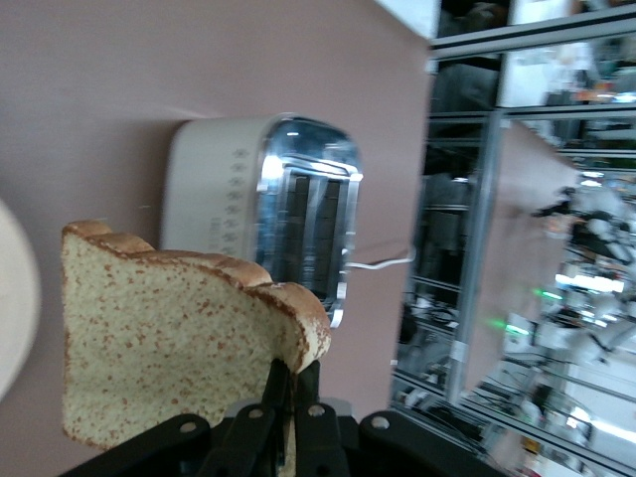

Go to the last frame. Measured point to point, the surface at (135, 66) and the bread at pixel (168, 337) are 360 mm apart.
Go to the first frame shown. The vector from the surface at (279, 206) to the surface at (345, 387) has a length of 610 mm.
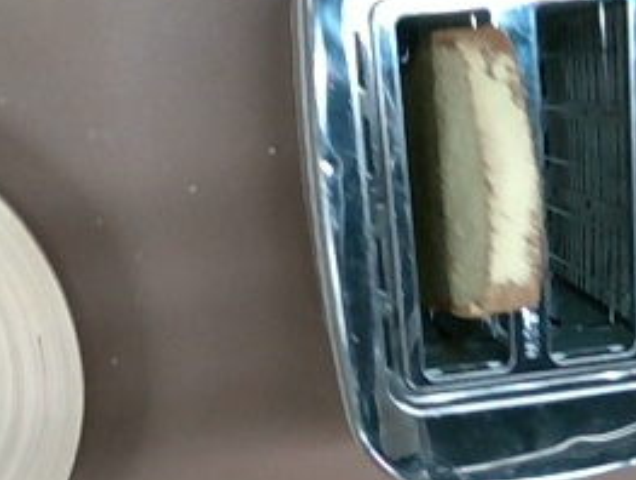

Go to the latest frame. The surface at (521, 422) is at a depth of 373 mm.
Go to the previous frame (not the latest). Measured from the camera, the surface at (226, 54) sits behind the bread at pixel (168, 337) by 325 mm.
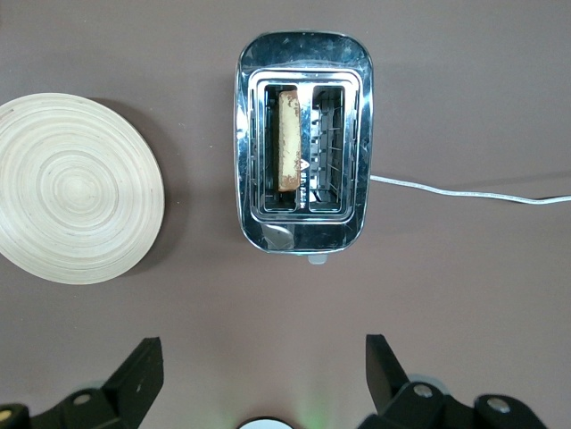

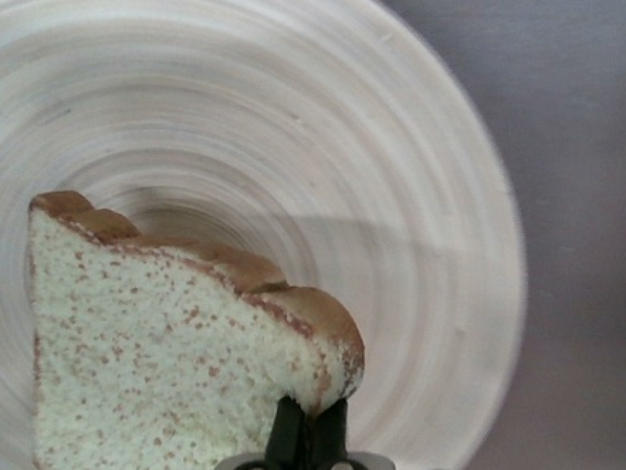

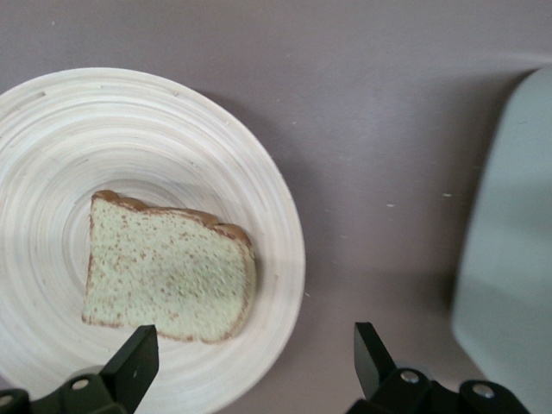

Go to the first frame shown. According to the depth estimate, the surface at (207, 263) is 158 mm from the camera.
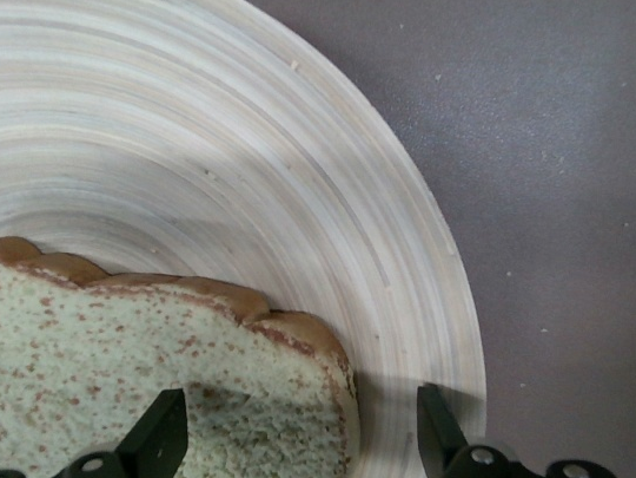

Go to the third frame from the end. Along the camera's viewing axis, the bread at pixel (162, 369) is 170 mm out.
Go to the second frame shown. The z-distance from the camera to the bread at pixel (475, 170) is 325 mm.
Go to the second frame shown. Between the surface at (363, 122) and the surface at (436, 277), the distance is 68 mm.
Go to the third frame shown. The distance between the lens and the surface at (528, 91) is 550 mm.
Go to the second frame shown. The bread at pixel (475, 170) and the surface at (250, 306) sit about 247 mm from each other.
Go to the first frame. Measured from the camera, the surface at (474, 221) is 1485 mm away.
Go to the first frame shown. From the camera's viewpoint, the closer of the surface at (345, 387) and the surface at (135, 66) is the surface at (135, 66).
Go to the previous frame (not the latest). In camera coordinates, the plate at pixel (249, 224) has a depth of 273 mm.
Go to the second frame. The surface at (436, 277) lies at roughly 370 mm from the camera.
